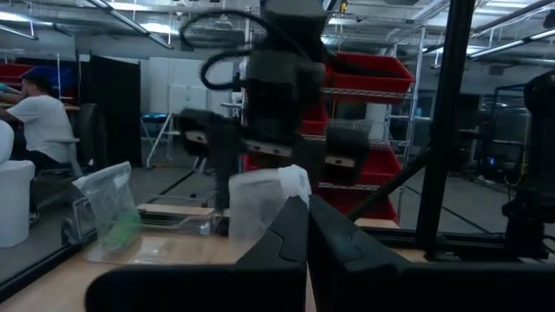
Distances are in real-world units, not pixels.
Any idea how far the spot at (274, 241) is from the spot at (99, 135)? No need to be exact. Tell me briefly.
Best guess: 3.3 meters.
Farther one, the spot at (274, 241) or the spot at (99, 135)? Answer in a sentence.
The spot at (99, 135) lies farther out.
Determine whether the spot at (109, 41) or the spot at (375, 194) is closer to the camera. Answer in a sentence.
The closer one is the spot at (375, 194).
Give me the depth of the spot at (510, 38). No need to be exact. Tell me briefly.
About 4.6 meters.
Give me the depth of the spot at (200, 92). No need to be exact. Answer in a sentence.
The camera is 4.7 meters from the spot at (200, 92).
